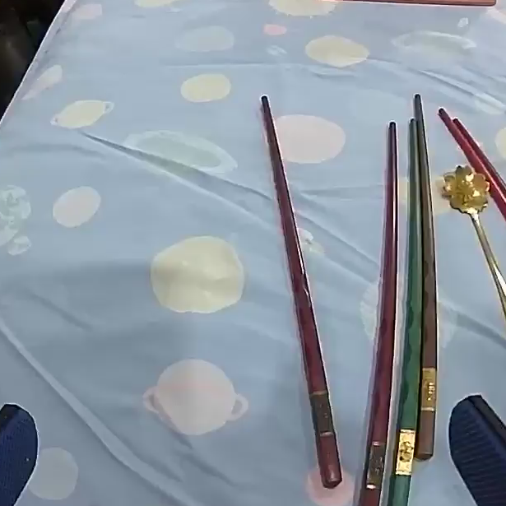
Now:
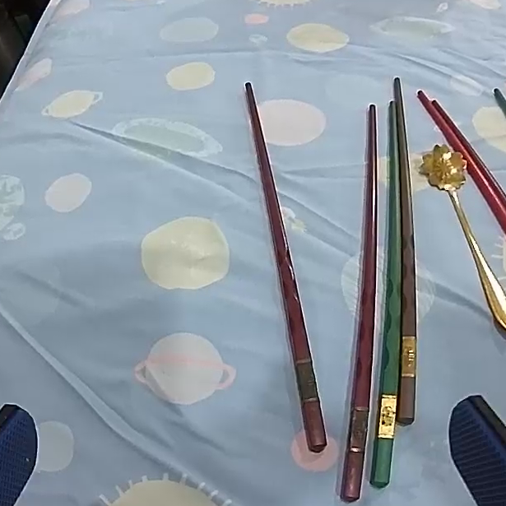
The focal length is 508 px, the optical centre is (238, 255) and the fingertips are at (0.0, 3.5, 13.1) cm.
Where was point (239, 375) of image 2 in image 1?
[252, 405]
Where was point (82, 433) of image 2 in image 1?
[86, 461]
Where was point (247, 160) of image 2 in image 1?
[263, 177]
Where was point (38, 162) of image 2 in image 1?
[46, 173]
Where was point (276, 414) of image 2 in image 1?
[290, 447]
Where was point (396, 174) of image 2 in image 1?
[417, 196]
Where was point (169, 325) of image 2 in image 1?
[179, 350]
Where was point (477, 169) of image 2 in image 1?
[500, 192]
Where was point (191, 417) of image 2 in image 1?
[200, 449]
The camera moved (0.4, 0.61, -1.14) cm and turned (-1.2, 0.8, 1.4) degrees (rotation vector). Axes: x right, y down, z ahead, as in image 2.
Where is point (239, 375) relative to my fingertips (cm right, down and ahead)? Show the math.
In image 1: (252, 405)
Lens distortion: too large to triangulate
Depth ≈ 22.0 cm
Right of the camera = (x − centre x) × depth / focal length = (239 − 238) × 22.0 / 508 = 0.0 cm
Down from the camera = (y − centre y) × depth / focal length = (375 − 255) × 22.0 / 508 = 5.2 cm
Offset = (right, down, depth) − fingertips = (0.0, 5.2, 22.0) − (0.0, 3.5, 13.1) = (0.0, 1.7, 8.9) cm
Between the fingers? no
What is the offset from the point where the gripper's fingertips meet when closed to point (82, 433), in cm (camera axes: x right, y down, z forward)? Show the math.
In image 1: (86, 461)
Lens distortion: too large to triangulate
Depth ≈ 20.8 cm
Right of the camera ≈ -6.9 cm
Down from the camera ≈ 7.9 cm
Offset = (right, down, depth) − fingertips = (-6.9, 7.9, 20.8) − (0.0, 3.5, 13.1) = (-6.9, 4.4, 7.7) cm
Between the fingers? no
